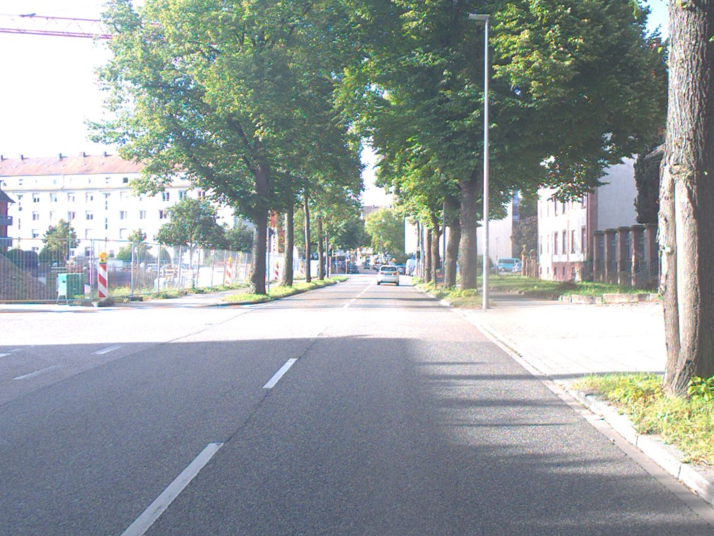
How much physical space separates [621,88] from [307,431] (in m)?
22.8

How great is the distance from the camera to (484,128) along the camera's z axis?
30.7 metres

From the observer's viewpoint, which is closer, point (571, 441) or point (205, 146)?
point (571, 441)

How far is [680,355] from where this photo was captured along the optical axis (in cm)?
801

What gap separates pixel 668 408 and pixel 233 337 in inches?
430

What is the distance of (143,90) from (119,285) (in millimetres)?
7792

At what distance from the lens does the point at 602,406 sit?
28.6 ft

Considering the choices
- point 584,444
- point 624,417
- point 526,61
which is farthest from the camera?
point 526,61

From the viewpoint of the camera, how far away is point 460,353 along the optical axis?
13739 millimetres

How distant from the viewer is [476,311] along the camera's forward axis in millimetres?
24255

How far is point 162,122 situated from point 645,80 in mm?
17147

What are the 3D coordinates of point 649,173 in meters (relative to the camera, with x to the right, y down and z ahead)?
(17.15, -5.28, 51.99)

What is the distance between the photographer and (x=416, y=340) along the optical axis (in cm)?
1593

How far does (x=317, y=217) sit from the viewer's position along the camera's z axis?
240 feet

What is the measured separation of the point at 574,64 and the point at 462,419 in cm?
2053

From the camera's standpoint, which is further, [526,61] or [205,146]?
[205,146]

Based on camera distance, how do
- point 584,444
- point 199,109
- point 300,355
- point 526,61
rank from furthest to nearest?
point 199,109 → point 526,61 → point 300,355 → point 584,444

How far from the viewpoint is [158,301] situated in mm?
30486

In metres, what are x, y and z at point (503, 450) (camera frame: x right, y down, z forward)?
(1.16, 1.37, 7.07)

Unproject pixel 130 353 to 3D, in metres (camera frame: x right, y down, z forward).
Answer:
(-3.65, 1.32, 14.73)

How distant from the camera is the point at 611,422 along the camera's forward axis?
7985 mm

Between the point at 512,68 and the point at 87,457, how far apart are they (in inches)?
883

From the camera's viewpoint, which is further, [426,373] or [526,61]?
[526,61]
